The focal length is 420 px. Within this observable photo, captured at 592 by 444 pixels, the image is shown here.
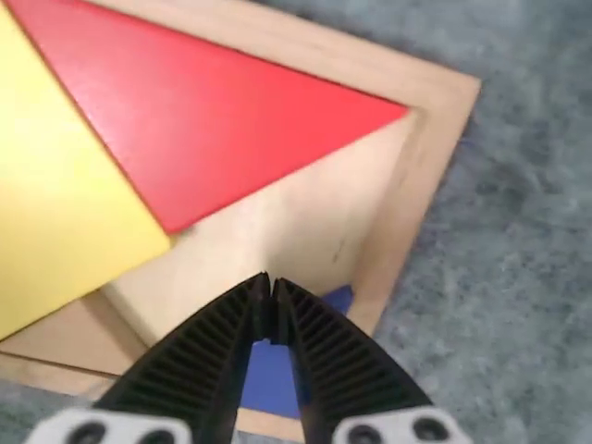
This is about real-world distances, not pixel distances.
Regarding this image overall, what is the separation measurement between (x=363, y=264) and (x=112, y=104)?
7.6cm

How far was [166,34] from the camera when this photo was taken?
0.093 m

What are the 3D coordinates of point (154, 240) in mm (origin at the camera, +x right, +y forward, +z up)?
(-40, 110, -5)

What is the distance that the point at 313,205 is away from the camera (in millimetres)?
116

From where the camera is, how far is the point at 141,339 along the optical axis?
0.131 m

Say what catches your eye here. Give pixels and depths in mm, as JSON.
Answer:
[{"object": "red triangle", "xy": [203, 121], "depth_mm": 100}]

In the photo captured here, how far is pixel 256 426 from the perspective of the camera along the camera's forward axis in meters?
0.136

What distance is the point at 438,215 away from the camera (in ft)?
0.392

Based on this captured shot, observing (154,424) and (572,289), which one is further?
(572,289)

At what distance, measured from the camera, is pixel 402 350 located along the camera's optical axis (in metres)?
0.136

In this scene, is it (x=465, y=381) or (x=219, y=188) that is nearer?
(x=219, y=188)

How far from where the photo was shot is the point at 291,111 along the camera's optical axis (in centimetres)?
10.0

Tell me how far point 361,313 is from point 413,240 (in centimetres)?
2.6

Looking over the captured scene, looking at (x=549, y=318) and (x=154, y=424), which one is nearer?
(x=154, y=424)

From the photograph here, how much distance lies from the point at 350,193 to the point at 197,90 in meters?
0.047

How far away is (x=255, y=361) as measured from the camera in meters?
0.126

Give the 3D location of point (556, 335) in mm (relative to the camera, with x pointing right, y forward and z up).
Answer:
(80, 134, -36)

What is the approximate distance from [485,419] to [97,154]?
149 mm
